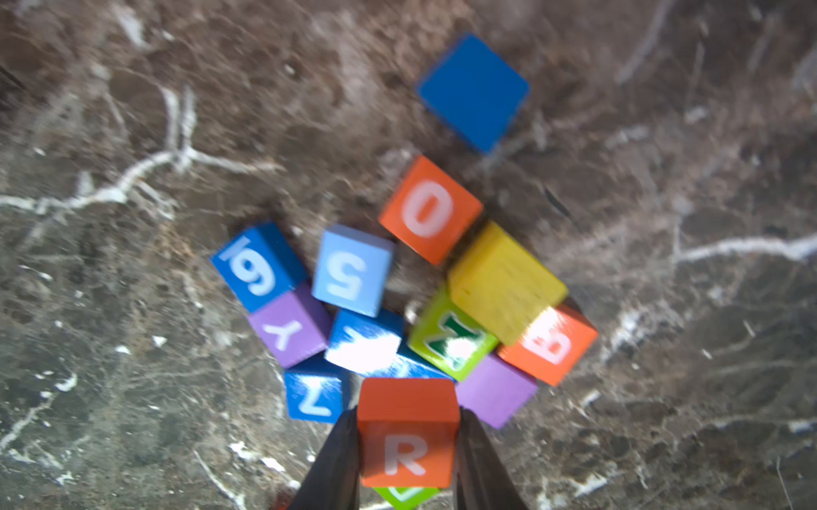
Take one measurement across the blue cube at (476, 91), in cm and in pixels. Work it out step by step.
Real size ≈ 3.2 cm
Opposite edges: (449, 124), (503, 60)
Size in the image = sqrt((503 - 449)^2 + (124 - 60)^2) = 84 px
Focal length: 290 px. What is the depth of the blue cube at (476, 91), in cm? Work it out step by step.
Depth = focal length * real size / size in the image = 290 * 3.2 / 84 = 11.0 cm
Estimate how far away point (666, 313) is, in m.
0.128
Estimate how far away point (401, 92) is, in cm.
11.6
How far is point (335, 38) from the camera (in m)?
0.113
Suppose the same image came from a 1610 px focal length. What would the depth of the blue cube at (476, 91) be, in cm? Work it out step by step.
Depth = focal length * real size / size in the image = 1610 * 3.2 / 84 = 61.3 cm
